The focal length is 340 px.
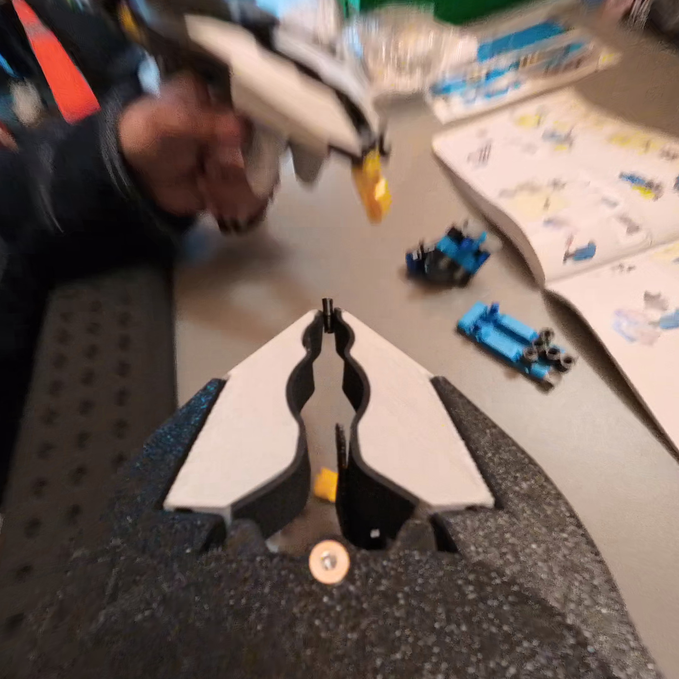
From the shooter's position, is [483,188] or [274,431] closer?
[274,431]

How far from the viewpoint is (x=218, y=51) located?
0.141m

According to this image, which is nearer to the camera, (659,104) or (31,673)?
(31,673)

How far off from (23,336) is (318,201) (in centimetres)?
25.7

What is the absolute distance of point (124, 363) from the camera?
229 millimetres

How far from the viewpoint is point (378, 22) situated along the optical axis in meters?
0.360

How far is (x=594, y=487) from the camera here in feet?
0.538

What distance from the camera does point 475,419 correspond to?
0.082 metres

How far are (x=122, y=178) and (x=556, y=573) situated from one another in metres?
0.291

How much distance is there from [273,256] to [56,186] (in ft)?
0.521

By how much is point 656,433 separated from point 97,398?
321mm

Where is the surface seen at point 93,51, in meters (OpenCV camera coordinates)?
(-0.617, -0.716, 0.846)

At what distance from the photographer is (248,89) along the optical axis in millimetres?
142

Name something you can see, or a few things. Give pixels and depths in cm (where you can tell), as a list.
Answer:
- black perforated mat [84, 380]: 22.4 cm
- small black pin [328, 309]

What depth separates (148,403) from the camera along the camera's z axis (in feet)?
0.702

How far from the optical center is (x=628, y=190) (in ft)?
0.732

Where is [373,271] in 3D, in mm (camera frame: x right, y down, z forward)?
(25, -51, 258)

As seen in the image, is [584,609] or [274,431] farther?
[274,431]
